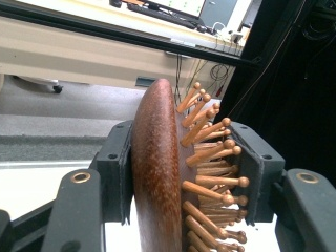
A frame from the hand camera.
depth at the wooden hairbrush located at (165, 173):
7 centimetres.
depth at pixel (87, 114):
161 centimetres.
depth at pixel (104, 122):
158 centimetres.
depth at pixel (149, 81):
144 centimetres.
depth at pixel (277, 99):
134 centimetres.
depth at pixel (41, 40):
108 centimetres.
